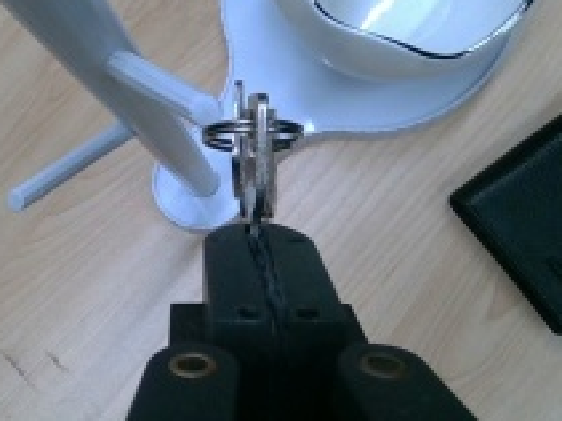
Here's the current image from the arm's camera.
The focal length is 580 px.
point (406,393) compared to point (219,171), nearer	point (406,393)
point (110,419) range from camera (inches)	13
point (526,158) distance from lens (inches)	13
point (147,291) range from camera (inches)	13
Distance (point (406,393), point (219,171)) (inches)	11
